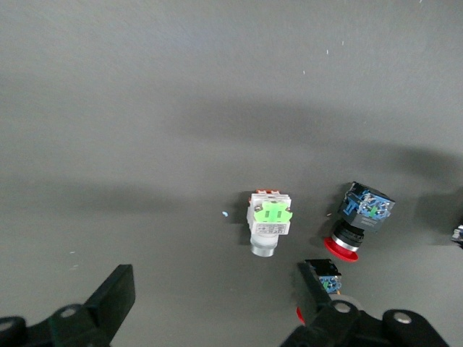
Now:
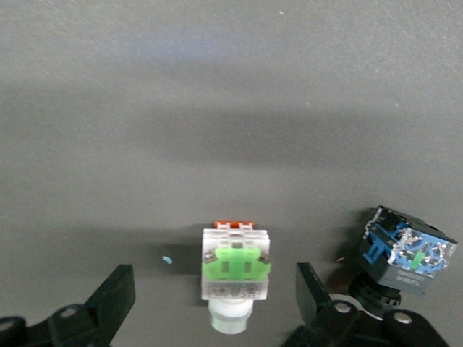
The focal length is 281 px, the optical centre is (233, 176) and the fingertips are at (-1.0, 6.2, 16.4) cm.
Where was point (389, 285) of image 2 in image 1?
[357, 226]
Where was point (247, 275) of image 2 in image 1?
[278, 219]
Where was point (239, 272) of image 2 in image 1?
[274, 217]
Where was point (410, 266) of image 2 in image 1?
[369, 215]
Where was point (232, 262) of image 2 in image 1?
[271, 211]
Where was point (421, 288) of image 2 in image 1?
[375, 228]
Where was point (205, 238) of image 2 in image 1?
[254, 198]
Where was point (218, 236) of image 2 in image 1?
[261, 197]
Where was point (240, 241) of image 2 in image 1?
[274, 200]
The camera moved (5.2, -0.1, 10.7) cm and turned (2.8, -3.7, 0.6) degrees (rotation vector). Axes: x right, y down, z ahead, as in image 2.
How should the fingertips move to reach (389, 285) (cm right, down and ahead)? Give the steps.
Match in image 1: (357, 226)
Lens distortion: small
With the camera's turn undone = (357, 226) rotated by (-2.8, 3.7, -0.6) degrees = (381, 241)
Shift in y = 241 - 285 = -44 px
Pixels from centre = 241 - 176 = 65 px
Depth = (focal length × move down - pixels from centre × move ahead) / shift = (281 × (-0.1) - 65 × 10.7) / (-44) = (-28.1 - 695.5) / (-44) = -723.6 / (-44) = 16.4 cm
Right of the camera ≈ 9.2 cm
Down from the camera ≈ 6.5 cm
Offset = (right, down, depth) - fingertips = (9.2, 6.5, 16.4) - (-1.0, 6.2, 16.4) = (10.2, 0.3, 0.0) cm
Is that point where the fingertips would close? no
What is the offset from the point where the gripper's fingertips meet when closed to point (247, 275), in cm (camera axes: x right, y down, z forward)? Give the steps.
Match in image 1: (278, 219)
Lens distortion: small
With the camera's turn undone = (278, 219) rotated by (-2.8, 3.7, -0.6) degrees = (298, 233)
Shift in x = 298 - 247 = 51 px
Pixels from centre = 298 - 233 = 65 px
Depth = (focal length × move right - pixels from centre × move ahead) / shift = (281 × 5.2 - 65 × 10.7) / 51 = (1461.2 - 695.5) / 51 = 765.7 / 51 = 15.0 cm
Right of the camera = (x - centre x) × depth / focal length = (247 - 233) × 15.0 / 281 = 0.7 cm
Down from the camera = (y - centre y) × depth / focal length = (275 - 176) × 15.0 / 281 = 5.3 cm
Offset = (right, down, depth) - fingertips = (0.7, 5.3, 15.0) - (-1.0, 6.2, 16.4) = (1.7, -0.9, -1.4) cm
Is that point where the fingertips would close? yes
